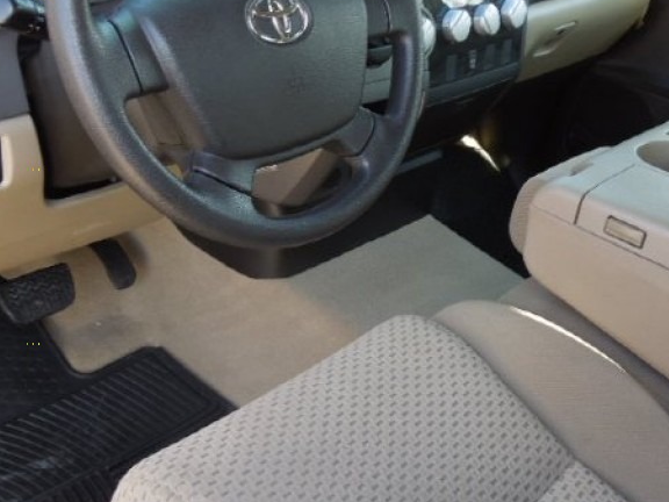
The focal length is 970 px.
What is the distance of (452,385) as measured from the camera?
117cm

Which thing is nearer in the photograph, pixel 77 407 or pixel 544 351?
pixel 544 351

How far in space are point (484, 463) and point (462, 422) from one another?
0.20ft

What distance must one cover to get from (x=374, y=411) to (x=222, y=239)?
0.27m

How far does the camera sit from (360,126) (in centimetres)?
134

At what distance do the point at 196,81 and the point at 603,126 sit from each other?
1851mm

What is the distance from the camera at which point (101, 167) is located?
1659 mm

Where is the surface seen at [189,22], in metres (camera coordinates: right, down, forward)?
(-0.17, -0.27, 1.12)

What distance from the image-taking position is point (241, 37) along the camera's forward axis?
116 cm

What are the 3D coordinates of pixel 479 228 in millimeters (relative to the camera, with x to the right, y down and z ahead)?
(392, -61, 2601)

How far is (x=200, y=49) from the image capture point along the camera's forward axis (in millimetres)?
1127

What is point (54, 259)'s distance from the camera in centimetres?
218

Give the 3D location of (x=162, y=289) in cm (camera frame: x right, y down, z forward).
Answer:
(-39, 9, 224)

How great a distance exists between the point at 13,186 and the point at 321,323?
88 centimetres

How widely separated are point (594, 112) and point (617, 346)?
59.5 inches

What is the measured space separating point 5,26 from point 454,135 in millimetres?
1494

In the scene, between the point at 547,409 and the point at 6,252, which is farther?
the point at 6,252

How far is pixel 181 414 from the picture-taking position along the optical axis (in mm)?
1957

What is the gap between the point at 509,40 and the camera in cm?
215

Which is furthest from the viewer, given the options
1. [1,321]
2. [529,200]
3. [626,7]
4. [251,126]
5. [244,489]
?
[626,7]

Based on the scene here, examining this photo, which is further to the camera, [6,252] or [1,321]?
[1,321]

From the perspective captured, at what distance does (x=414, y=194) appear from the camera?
2566 millimetres

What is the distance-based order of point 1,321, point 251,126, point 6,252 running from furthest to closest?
1. point 1,321
2. point 6,252
3. point 251,126
